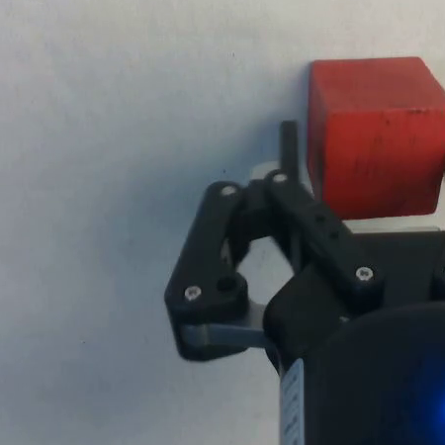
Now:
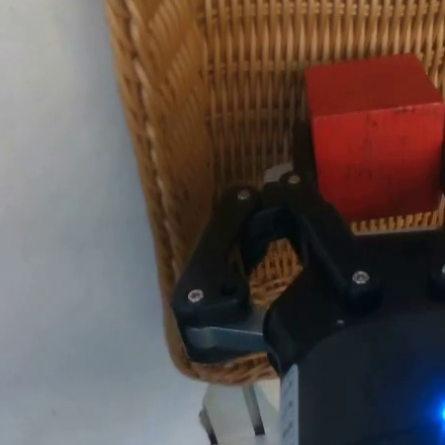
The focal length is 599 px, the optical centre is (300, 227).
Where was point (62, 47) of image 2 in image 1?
hidden
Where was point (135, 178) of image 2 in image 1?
out of view
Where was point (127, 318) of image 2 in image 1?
out of view
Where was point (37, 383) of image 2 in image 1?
out of view
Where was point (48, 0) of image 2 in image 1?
hidden
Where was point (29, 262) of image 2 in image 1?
out of view
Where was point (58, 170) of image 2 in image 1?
out of view
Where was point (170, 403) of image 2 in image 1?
out of view
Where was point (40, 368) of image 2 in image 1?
out of view
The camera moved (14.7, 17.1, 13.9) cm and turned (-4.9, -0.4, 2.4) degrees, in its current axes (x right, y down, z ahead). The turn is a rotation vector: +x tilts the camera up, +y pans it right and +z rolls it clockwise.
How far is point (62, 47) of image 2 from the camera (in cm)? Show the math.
Same point in image 1: hidden, so can't triangulate
Depth ≈ 27.1 cm
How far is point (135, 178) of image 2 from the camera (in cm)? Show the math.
Same point in image 1: out of view, so can't triangulate
Depth ≈ 32.0 cm
